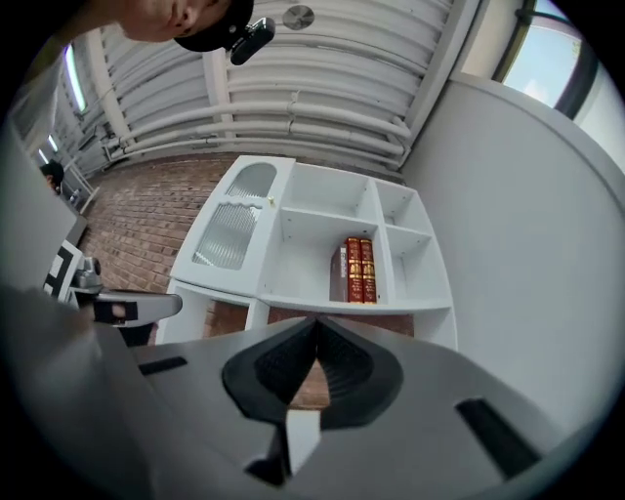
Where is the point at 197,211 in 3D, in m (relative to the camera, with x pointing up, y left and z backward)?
(0.242, 0.806, -0.840)

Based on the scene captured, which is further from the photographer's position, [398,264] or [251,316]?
[398,264]

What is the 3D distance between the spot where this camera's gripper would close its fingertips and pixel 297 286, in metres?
0.553

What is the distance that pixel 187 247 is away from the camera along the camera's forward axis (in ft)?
1.280

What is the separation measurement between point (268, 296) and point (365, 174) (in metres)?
1.329

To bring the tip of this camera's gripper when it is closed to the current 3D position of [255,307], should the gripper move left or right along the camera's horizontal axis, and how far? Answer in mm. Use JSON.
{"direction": "left", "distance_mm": 154}

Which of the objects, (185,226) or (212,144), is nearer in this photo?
(185,226)

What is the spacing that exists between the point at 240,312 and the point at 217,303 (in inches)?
4.98

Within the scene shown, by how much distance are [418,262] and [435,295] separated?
0.595ft

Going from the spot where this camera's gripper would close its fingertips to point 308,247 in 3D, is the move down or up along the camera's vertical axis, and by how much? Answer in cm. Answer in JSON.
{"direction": "up", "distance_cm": 4.9}

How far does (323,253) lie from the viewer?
2.402 ft

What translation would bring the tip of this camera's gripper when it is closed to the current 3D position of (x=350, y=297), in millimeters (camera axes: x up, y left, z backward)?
(-119, -124, -373)

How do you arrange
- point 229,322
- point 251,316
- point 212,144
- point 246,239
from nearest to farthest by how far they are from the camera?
point 251,316 → point 246,239 → point 229,322 → point 212,144

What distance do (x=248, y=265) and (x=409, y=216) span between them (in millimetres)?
828

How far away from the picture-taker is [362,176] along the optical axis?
2.288 feet

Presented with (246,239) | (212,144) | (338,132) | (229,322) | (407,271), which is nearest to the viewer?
(246,239)

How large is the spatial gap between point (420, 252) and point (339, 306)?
51.5cm

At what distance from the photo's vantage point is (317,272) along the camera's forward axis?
0.682m

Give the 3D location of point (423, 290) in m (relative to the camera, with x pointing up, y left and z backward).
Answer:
(-0.200, -0.491, -0.572)

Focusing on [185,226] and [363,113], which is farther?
[363,113]

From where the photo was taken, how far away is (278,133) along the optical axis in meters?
1.106

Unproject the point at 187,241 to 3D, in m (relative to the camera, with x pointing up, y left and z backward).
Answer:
(0.017, 0.421, -0.399)

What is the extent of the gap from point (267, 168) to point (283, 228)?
0.296 metres

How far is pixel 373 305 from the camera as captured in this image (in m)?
0.412

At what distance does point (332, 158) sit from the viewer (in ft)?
4.211

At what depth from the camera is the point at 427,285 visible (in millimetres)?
556

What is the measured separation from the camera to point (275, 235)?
52.7cm
